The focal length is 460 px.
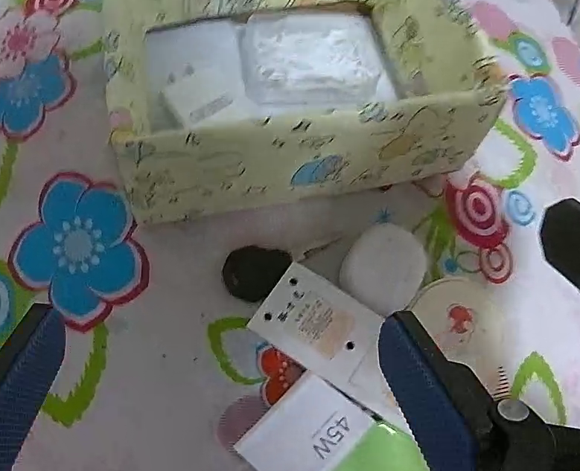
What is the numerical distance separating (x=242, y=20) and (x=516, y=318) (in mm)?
287

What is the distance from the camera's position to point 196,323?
248mm

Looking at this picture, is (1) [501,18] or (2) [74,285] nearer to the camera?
(2) [74,285]

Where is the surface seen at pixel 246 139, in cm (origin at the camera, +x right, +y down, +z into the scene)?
(-1.8, -3.9, 18.4)

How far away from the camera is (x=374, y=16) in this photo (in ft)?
1.047

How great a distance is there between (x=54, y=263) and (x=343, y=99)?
21.0 cm

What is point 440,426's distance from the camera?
3.32 inches

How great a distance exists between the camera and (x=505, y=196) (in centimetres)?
30.7

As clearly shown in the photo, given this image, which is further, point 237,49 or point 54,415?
point 237,49

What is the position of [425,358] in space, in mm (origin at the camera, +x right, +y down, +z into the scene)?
(31, 28, 98)

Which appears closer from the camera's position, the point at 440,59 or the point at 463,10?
the point at 463,10

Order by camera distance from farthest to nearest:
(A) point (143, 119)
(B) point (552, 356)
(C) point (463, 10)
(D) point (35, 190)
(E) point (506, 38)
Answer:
(E) point (506, 38)
(B) point (552, 356)
(D) point (35, 190)
(C) point (463, 10)
(A) point (143, 119)

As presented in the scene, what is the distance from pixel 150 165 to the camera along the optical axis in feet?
0.613

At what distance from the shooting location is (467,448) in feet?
0.238

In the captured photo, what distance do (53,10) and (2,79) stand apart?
7.6 cm

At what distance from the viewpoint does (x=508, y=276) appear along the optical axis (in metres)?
0.289

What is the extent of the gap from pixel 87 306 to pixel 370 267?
0.529ft

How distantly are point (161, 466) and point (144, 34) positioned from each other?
0.267m

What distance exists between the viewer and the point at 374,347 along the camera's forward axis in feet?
0.765

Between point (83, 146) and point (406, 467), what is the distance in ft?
0.916

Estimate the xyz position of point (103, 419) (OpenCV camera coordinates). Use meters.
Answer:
(-0.098, 0.104, 0.222)

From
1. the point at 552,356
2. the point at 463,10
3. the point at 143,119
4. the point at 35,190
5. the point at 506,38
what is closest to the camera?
the point at 143,119

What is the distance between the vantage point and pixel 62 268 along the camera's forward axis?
0.242m
